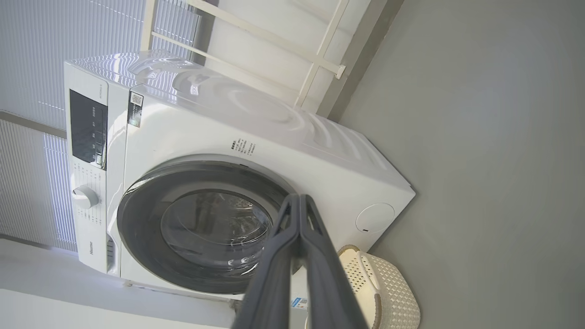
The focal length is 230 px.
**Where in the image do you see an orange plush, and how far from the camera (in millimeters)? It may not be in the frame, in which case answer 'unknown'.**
unknown

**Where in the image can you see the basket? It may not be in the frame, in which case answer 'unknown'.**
(x=393, y=292)

